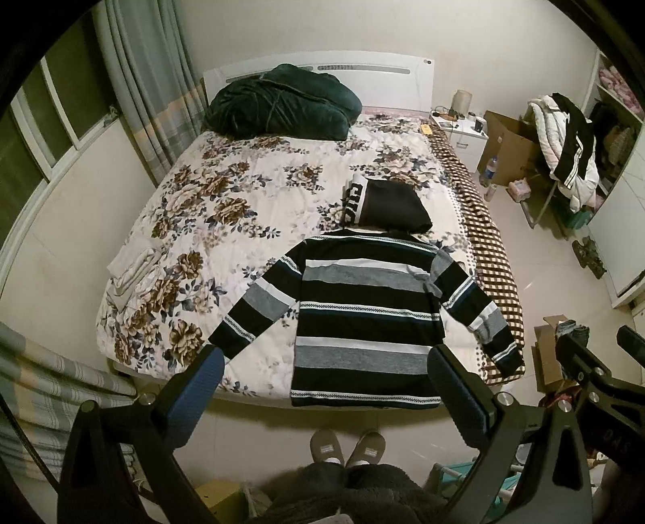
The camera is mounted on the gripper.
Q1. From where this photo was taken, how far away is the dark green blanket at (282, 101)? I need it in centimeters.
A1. approx. 111.5 centimeters

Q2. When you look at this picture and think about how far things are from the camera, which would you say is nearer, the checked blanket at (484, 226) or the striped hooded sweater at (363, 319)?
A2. the striped hooded sweater

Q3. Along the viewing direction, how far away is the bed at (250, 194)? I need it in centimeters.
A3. approx. 97.7 centimeters

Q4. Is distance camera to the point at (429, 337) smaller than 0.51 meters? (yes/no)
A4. no

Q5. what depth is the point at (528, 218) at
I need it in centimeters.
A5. approx. 145.2 centimeters

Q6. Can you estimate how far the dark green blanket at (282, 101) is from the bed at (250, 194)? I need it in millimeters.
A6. approx. 636 millimeters

